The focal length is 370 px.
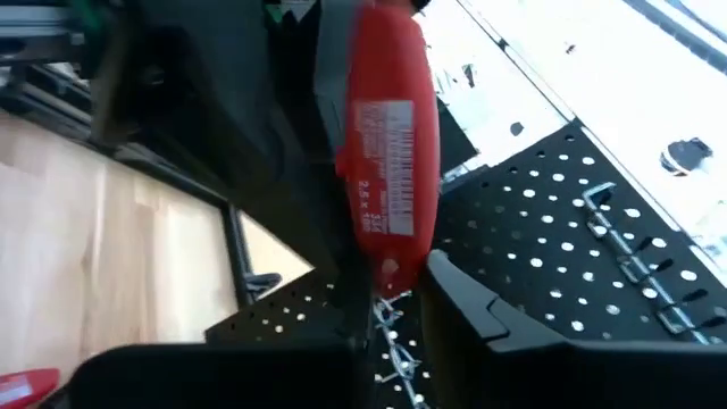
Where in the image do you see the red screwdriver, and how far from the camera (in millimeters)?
[391, 135], 88 millimeters

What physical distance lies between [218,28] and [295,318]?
12.61 inches

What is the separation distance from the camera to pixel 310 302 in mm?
364

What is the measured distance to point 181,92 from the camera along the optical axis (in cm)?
8.7

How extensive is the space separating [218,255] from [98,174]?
0.17m

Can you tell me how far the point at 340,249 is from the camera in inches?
4.15

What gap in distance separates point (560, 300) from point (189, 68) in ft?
0.93

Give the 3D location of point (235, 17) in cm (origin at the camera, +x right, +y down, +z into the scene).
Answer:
(-2.9, -4.2, 8.0)

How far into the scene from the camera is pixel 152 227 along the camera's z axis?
1.347 feet

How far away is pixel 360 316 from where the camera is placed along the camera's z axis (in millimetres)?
66

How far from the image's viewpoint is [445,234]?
323mm

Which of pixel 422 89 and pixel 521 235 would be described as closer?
pixel 422 89

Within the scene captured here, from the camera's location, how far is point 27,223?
297 millimetres

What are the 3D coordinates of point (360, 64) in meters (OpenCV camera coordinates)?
(-0.002, -0.033, 0.084)

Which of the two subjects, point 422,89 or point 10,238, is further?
point 10,238

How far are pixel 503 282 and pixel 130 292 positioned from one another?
1.115ft

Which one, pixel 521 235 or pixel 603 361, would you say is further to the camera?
pixel 521 235

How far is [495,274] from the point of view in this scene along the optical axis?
296 mm
